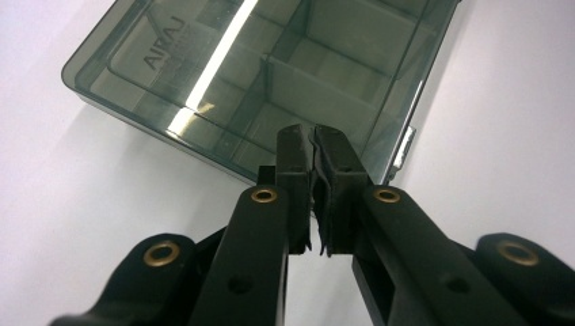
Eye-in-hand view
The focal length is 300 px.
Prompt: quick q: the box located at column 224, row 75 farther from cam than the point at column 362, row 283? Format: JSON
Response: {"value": true}

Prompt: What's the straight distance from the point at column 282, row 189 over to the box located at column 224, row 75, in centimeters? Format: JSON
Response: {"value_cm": 6.8}

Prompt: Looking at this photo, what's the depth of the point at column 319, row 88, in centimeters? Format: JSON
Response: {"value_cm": 13.0}

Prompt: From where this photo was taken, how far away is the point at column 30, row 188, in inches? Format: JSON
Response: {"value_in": 5.9}

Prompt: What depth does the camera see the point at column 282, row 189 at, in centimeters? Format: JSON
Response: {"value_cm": 8.0}

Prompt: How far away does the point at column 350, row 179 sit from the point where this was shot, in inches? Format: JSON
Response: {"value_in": 3.2}

